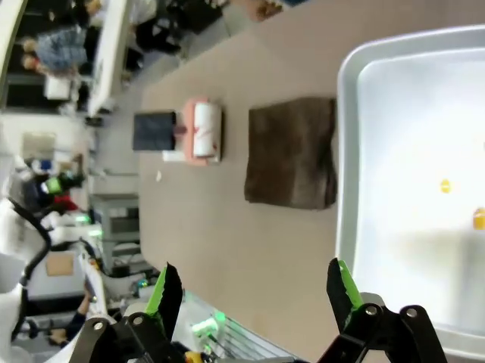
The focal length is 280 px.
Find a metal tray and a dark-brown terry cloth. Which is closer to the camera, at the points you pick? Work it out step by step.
Metal tray: pixel (411, 90), depth ≈ 27.1 cm
Dark-brown terry cloth: pixel (290, 173), depth ≈ 40.0 cm
Compare the depths: 27.1 < 40.0
Closer: metal tray
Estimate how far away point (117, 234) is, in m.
2.13
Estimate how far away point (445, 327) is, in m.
0.23
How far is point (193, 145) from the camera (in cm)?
52.4
